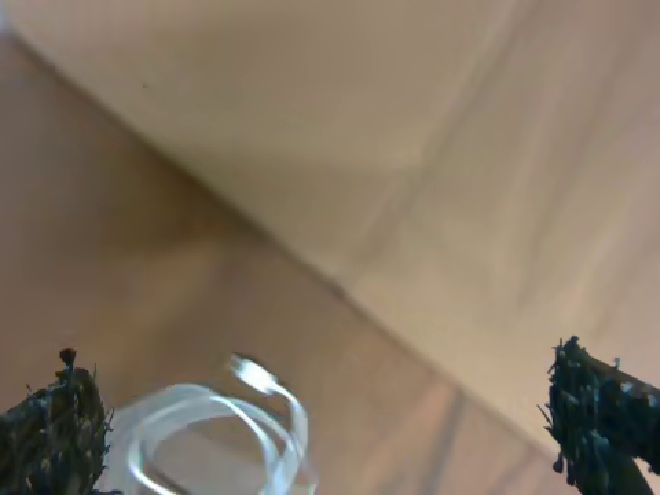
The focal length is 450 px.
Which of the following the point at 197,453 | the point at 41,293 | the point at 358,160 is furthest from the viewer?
the point at 41,293

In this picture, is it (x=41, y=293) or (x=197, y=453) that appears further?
(x=41, y=293)

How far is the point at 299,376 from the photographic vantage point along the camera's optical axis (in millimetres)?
320

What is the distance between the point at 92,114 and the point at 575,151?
1.242ft

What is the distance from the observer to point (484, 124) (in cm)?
16.7

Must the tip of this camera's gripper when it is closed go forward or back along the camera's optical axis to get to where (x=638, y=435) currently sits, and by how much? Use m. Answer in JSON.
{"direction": "back", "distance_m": 0.026}

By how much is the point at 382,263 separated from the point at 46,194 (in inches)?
10.67

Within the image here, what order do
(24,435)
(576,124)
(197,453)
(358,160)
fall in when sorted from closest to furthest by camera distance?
(24,435), (576,124), (358,160), (197,453)

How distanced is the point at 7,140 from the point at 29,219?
3.13 inches

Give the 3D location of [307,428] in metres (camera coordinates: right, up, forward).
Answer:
(-0.016, -0.125, 0.307)

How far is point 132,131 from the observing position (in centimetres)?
37.7

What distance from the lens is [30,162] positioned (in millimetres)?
353

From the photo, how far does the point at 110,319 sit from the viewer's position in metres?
0.314

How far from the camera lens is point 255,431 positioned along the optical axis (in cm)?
30.1

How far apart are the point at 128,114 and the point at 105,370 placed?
7.87 inches

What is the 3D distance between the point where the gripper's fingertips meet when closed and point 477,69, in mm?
124

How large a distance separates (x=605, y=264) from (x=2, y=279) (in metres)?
0.372

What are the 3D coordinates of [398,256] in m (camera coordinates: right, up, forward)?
(0.040, -0.005, 0.266)

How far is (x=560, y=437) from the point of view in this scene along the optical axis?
3.30 inches

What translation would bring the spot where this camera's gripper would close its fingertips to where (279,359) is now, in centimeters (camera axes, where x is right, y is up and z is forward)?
(-3.3, -4.7, 22.8)

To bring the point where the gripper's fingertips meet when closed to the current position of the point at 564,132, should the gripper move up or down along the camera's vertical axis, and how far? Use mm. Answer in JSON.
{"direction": "up", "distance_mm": 73}

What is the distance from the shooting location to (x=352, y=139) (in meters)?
0.214

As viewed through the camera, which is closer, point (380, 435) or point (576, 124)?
point (576, 124)

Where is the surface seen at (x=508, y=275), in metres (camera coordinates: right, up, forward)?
(0.087, -0.014, 0.220)

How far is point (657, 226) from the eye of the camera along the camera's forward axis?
159 mm

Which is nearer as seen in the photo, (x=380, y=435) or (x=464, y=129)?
(x=464, y=129)

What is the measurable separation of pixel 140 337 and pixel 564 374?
0.955 feet
